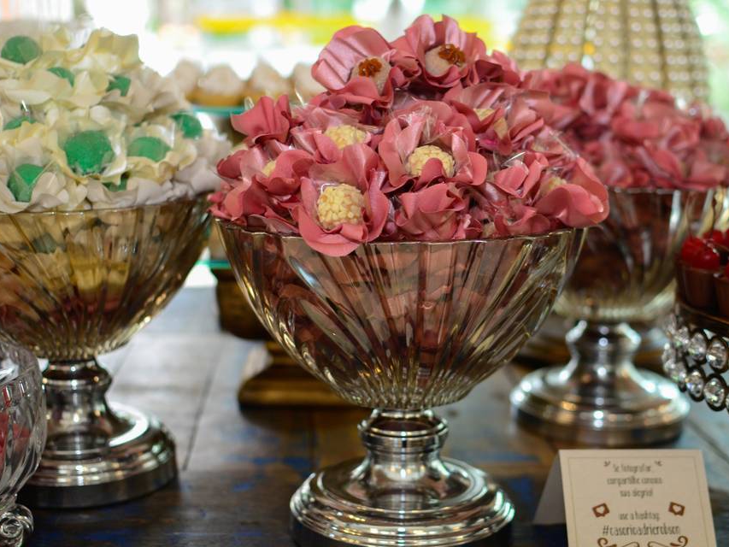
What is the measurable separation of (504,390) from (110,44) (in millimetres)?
548

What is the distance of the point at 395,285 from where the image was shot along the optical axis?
578 mm

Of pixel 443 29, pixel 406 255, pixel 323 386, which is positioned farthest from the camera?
pixel 323 386

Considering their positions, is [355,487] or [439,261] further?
[355,487]

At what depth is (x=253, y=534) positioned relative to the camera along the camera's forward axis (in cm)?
70

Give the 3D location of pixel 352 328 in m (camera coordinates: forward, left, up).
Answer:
(0.61, 0.01, -0.04)

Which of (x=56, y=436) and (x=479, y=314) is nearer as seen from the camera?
(x=479, y=314)

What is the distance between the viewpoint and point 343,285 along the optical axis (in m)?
0.58

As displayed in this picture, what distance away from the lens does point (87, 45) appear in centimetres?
74

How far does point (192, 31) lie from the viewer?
192 inches

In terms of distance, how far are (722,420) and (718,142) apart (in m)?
0.27

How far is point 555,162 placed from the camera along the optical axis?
658 millimetres

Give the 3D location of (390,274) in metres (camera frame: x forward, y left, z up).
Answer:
(0.57, -0.02, 0.00)

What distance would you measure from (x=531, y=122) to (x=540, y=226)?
0.26 feet

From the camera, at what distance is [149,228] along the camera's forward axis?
714 millimetres

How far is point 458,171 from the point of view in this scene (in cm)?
59

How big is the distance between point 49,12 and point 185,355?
53.8 inches

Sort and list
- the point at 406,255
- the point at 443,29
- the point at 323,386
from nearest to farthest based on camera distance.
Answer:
the point at 406,255
the point at 443,29
the point at 323,386

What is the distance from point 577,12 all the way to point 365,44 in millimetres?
575

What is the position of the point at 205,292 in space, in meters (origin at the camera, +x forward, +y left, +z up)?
(1.43, 0.24, -0.03)

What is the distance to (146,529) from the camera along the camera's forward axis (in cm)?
70

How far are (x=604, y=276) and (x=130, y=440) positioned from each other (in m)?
0.45

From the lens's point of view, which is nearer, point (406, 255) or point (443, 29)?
point (406, 255)
